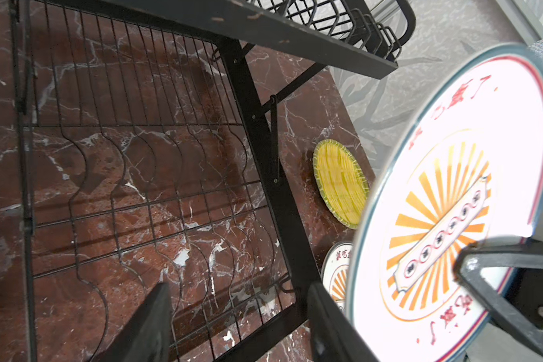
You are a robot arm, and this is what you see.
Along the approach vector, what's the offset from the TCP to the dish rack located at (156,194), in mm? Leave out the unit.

201

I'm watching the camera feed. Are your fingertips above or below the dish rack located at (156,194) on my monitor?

below

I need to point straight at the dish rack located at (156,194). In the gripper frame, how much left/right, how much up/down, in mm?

left by 104, down by 104

